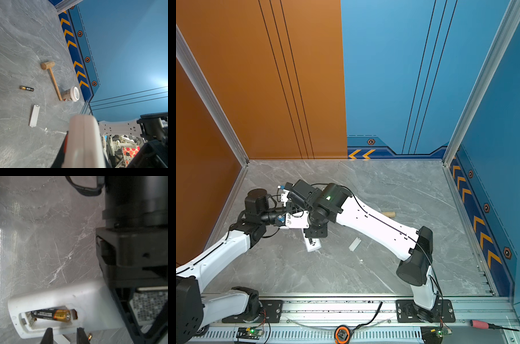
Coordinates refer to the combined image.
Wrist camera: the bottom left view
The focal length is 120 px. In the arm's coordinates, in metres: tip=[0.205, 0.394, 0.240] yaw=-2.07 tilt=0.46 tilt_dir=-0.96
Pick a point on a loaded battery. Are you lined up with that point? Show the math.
Loaded battery: pixel (52, 315)
Where the gripper would land: (62, 322)
Error right in the image ≈ -0.009 m
Error up in the image ≈ 0.006 m
Image right, in the arm's axes = (cos(yaw), sin(yaw)) = (cos(-2.07), sin(-2.07)) = (-0.479, -0.878)
Image up, in the arm's axes = (-sin(yaw), cos(yaw)) = (0.878, -0.479)
Move = error right · image right + error up · image up = -0.009 · (-0.479, -0.878) + 0.006 · (0.878, -0.479) = (0.010, 0.005) m
Goal = tip + move = (0.205, 0.394) + (0.010, 0.005) = (0.215, 0.399) m
Distance to move = √(0.010² + 0.005²) = 0.011 m
Lined up (within 0.02 m)? 0.011 < 0.02, so yes
